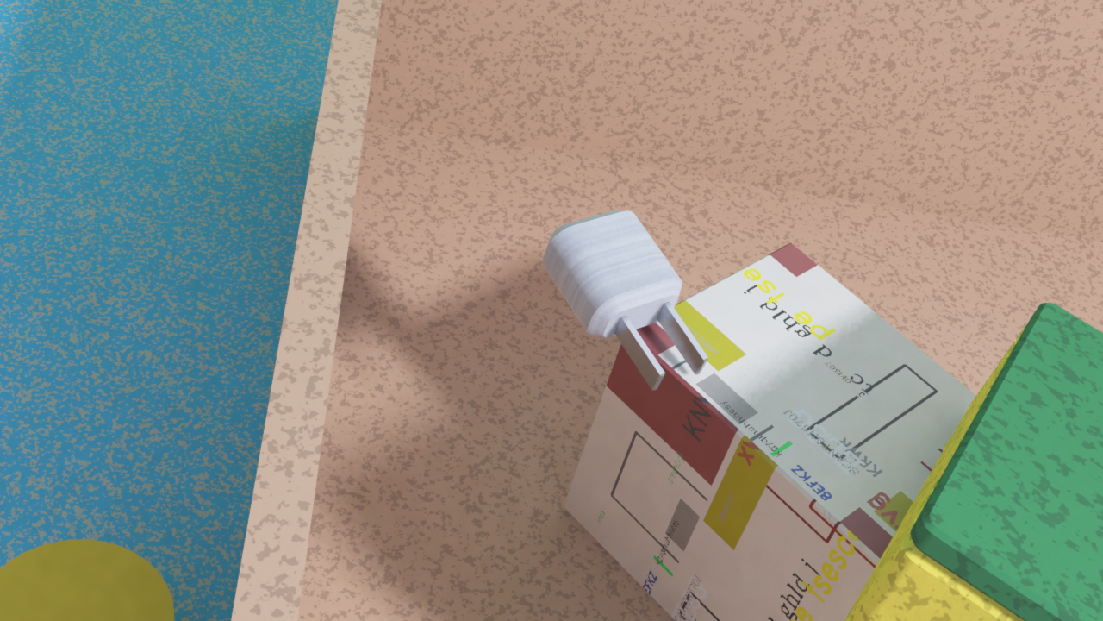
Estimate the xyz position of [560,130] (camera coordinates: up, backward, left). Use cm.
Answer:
(6.3, -51.6, -0.3)

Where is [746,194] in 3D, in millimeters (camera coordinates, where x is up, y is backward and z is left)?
(42, -529, -70)

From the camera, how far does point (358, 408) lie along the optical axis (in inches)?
16.57

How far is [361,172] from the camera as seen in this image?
0.49 m

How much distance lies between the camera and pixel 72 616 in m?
0.32

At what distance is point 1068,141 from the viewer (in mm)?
521

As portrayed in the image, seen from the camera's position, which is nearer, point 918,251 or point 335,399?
point 335,399

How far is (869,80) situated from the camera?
0.50 meters

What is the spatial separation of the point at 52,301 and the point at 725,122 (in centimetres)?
23.1

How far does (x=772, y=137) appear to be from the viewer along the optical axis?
51.9 cm

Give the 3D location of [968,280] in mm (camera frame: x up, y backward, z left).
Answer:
(11, -521, -147)

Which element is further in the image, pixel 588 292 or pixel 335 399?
pixel 335 399

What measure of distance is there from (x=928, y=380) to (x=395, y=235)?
18.3cm

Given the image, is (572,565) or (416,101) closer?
(572,565)

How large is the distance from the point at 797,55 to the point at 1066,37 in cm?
8.9

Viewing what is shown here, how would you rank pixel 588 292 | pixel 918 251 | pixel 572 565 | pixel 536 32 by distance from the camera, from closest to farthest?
pixel 588 292, pixel 572 565, pixel 536 32, pixel 918 251

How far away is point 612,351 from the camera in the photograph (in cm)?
45.9

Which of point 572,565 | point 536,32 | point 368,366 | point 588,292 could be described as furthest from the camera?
point 536,32

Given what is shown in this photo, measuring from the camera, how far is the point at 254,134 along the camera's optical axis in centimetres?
50.0

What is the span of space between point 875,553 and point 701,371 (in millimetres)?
58

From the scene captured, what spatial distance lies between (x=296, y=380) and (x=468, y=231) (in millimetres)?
219

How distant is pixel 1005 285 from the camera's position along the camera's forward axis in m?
0.52

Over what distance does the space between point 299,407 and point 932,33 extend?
0.994ft
